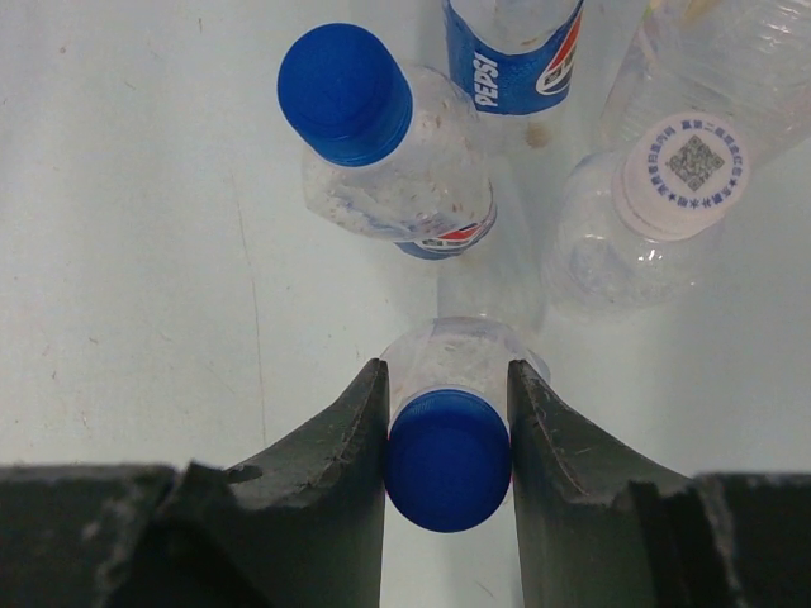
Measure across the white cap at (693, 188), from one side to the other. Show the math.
Physical size ≈ 2.9 cm
Edge pixels: (639, 140), (723, 215)
Apparent size = √((723 - 639)² + (215 - 140)²) = 113 px
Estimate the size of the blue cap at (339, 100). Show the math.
Physical size ≈ 2.8 cm
Edge pixels: (302, 138), (388, 52)
Apparent size = √((388 - 302)² + (138 - 52)²) = 122 px
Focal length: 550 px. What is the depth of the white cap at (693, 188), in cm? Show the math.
Depth = focal length · physical size / apparent size = 550 · 2.9 / 113 = 14.1 cm
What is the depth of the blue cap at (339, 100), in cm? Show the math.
Depth = focal length · physical size / apparent size = 550 · 2.8 / 122 = 12.6 cm
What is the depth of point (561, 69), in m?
0.254
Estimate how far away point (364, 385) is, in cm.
12.2
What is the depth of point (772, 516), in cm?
3.2
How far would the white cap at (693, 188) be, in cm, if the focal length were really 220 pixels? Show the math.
Depth = focal length · physical size / apparent size = 220 · 2.9 / 113 = 5.6 cm
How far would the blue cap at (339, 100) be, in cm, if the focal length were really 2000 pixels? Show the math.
Depth = focal length · physical size / apparent size = 2000 · 2.8 / 122 = 45.9 cm
